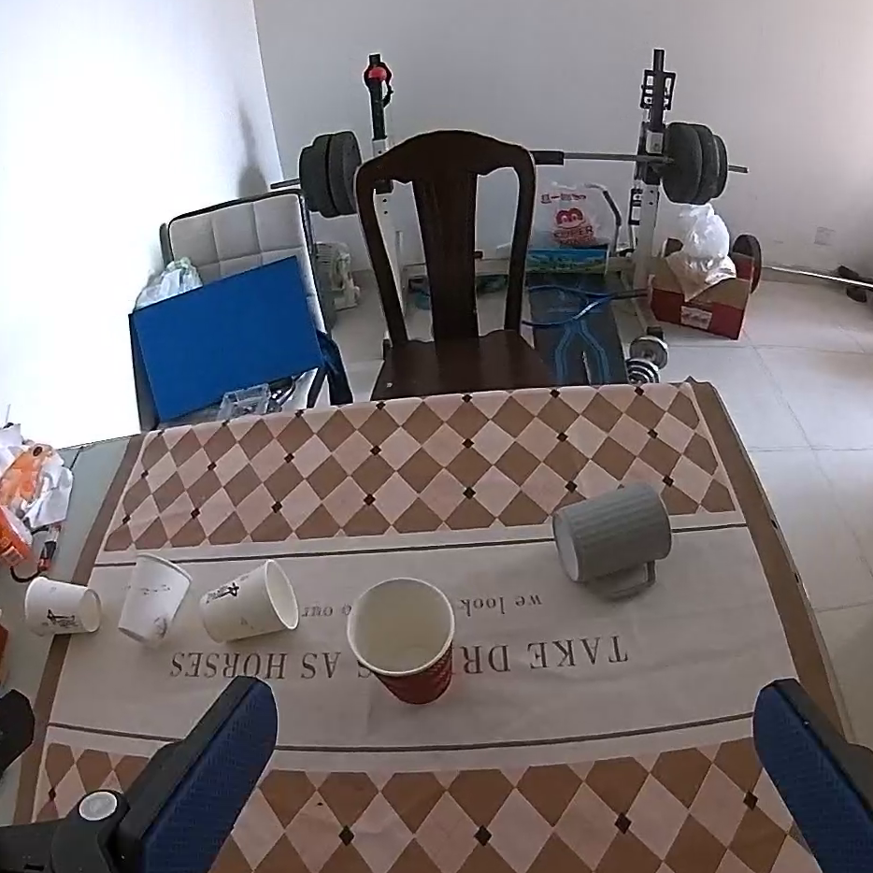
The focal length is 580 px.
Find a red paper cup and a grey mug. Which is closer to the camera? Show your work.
Red paper cup: pixel (401, 626), depth: about 49.2 cm
Grey mug: pixel (608, 537), depth: about 55.9 cm
Depths: 49.2 < 55.9
Closer to the camera: red paper cup
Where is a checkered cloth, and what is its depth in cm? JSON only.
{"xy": [635, 854], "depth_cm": 43.2}
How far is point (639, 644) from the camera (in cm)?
56.4
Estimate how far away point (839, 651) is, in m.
1.305
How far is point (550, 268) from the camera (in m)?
2.039
